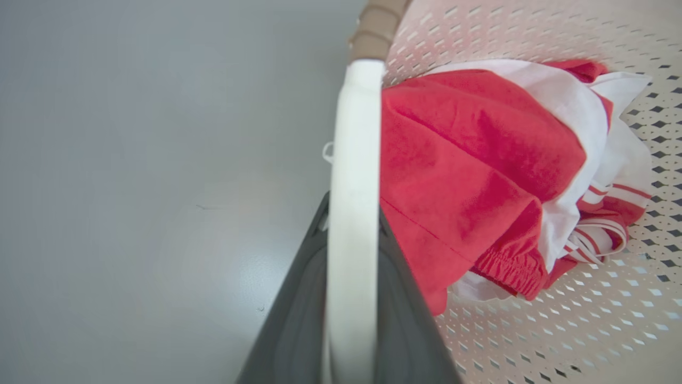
Prompt: Tell me which of the point at column 167, row 147 and the point at column 505, row 217 sits nearer to the lens.
Response: the point at column 505, row 217

Prompt: What distance separates the point at column 123, row 170 from the camera? (Unit: inches)
Response: 8.9 inches

Prompt: Work out which of the point at column 489, row 212 and the point at column 99, row 202 is closer to the camera.
Response: the point at column 489, row 212

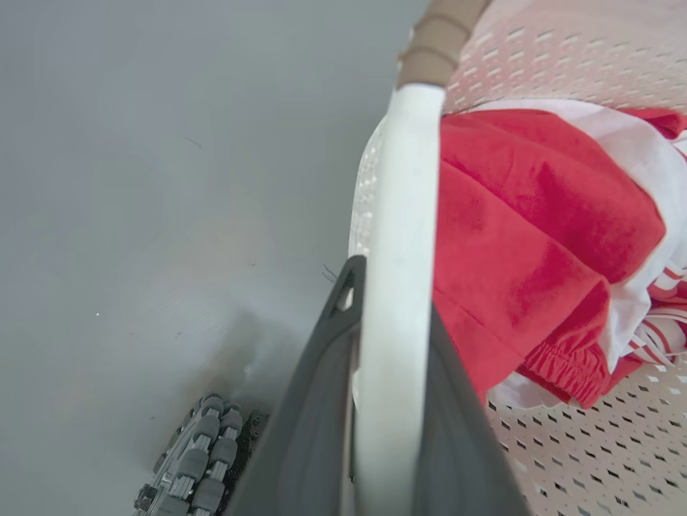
Prompt: What distance separates the point at column 83, row 179 from the camera? (Unit: inches)
Response: 10.8 inches

Prompt: Work out which of the point at column 477, row 136 and the point at column 121, row 94 is closer to the camera.
Response: the point at column 477, row 136

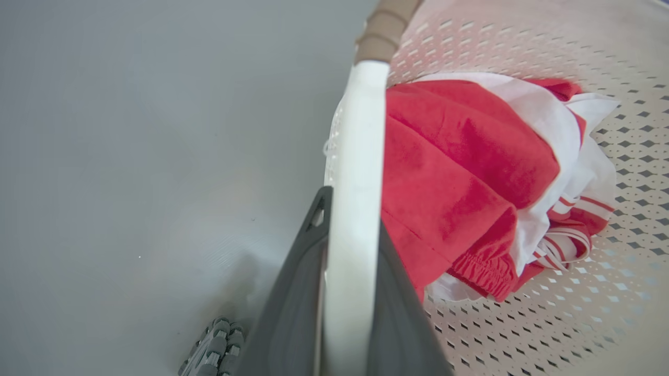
Prompt: What distance separates the point at column 175, row 132 from the camera? (Unit: inches)
Response: 10.5 inches

Prompt: Work out which of the point at column 194, row 126 and the point at column 450, row 296 is closer to the camera.
Response: the point at column 450, row 296

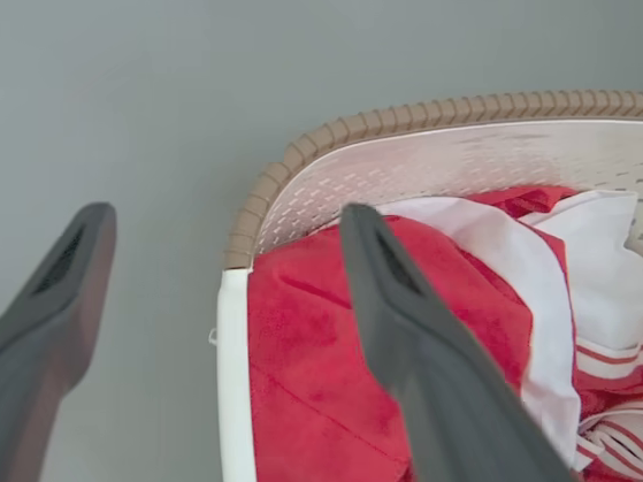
Prompt: What distance separates the point at column 25, row 35 from the camera? (Unit: inches)
Response: 12.8 inches

Prompt: Work out which of the point at column 582, row 318 and the point at column 298, row 223 is closer to the camera.
Response: the point at column 298, row 223

